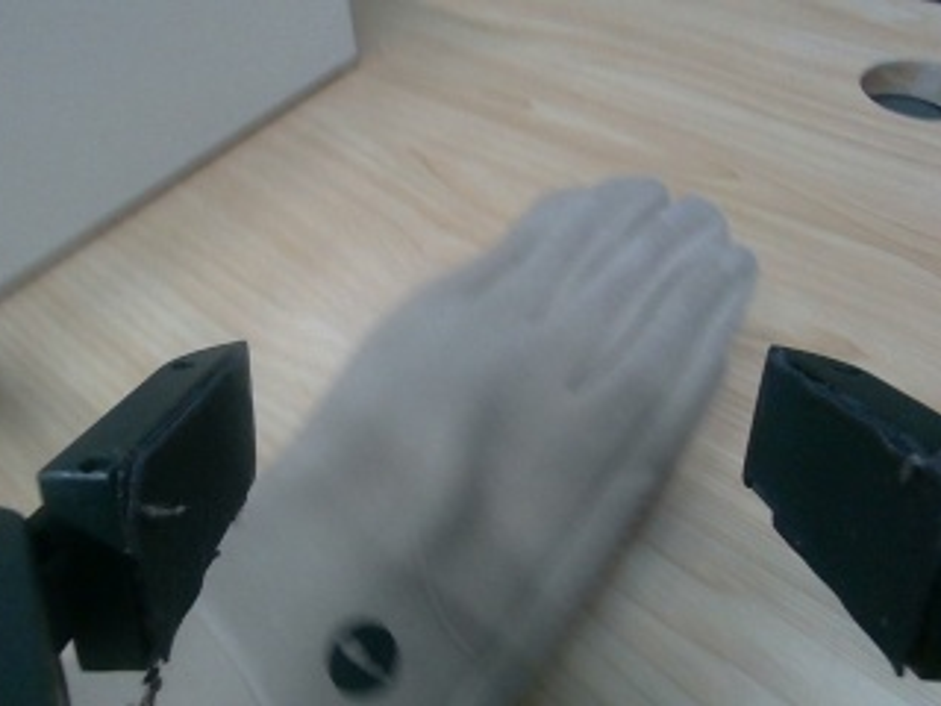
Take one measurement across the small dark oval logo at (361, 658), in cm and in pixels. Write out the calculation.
Physical size: about 1.7 cm
Opposite edges: (327, 658), (398, 658)
Apparent size = 398 - 327 = 71 px
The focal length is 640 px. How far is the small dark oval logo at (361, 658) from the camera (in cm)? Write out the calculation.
Distance from the camera = focal length * physical size / apparent size = 640 * 1.7 / 71 = 15.3 cm
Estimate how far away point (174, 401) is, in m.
0.078
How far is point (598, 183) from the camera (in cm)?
26.3
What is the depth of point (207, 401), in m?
0.082
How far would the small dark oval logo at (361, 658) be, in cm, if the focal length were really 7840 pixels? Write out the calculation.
Distance from the camera = focal length * physical size / apparent size = 7840 * 1.7 / 71 = 187.7 cm
